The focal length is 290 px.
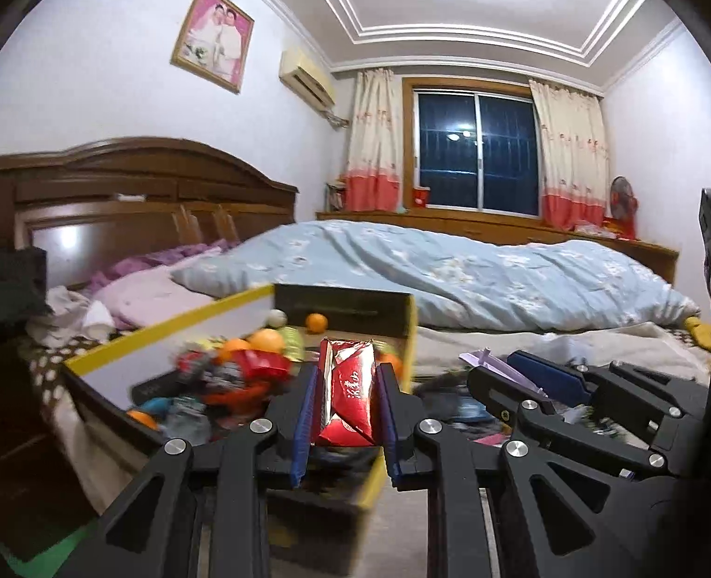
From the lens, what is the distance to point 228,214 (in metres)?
1.338

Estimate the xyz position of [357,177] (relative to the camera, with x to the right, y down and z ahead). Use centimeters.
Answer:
(2.3, -105.9, 258.6)

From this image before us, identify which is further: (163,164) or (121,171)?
(163,164)

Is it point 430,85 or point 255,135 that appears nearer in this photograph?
point 255,135

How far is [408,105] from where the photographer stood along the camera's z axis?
99.92 inches

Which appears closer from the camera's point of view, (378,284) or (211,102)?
(378,284)

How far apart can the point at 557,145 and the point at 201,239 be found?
3139 millimetres

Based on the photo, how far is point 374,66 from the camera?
2.356 metres

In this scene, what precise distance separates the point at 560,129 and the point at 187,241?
10.885ft

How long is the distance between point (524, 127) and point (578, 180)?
808 millimetres

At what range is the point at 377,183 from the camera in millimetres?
2537

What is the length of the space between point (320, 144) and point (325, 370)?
2.836 meters

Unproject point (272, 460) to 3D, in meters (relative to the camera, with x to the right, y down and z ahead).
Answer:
(-0.022, 0.047, 0.066)

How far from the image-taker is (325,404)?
0.105 meters

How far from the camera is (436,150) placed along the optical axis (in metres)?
2.713

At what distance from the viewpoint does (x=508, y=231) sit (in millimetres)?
2288

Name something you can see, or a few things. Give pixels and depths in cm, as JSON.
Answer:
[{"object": "wooden headboard", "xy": [131, 190], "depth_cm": 81.2}, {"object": "blue quilt", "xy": [467, 274], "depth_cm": 74.3}, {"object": "red foil packet", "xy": [347, 395], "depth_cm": 10.8}, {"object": "yellow-rimmed cardboard box", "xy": [173, 327], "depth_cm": 34.9}]

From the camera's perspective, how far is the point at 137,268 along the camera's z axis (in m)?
0.748
